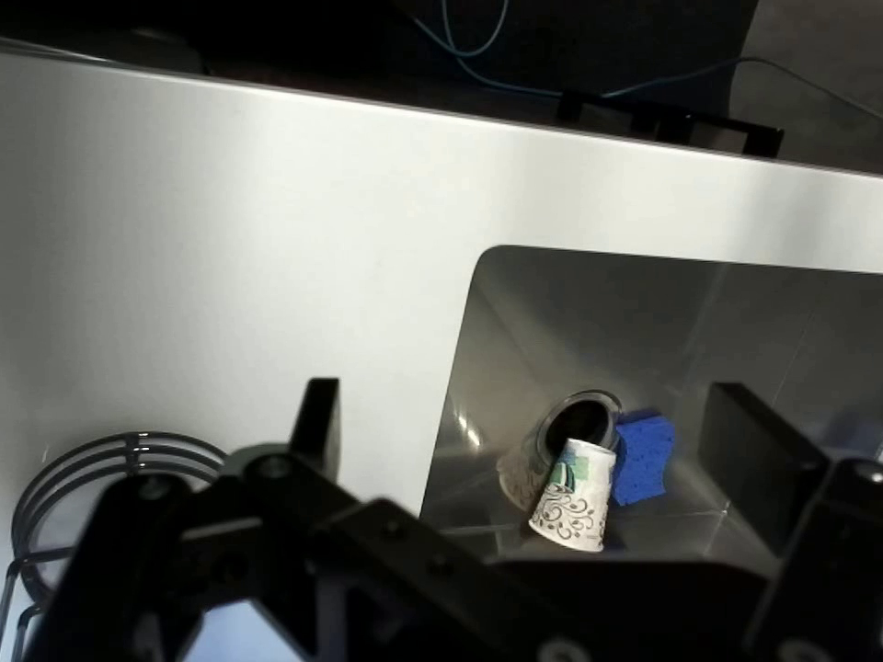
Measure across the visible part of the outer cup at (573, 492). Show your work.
Actual span ≈ 7.6 cm
Edge pixels: (547, 483), (606, 505)
Apparent span = √((606 − 547)² + (505 − 483)²) = 63 px
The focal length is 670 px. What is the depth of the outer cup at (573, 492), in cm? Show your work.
Distance = focal length × actual span ÷ apparent span = 670 × 7.6 ÷ 63 = 80.8 cm
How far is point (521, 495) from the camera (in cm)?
83.7
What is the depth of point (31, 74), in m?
0.344
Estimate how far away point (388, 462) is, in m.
0.537
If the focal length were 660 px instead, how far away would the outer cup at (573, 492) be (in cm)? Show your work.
Distance = focal length × actual span ÷ apparent span = 660 × 7.6 ÷ 63 = 79.6 cm
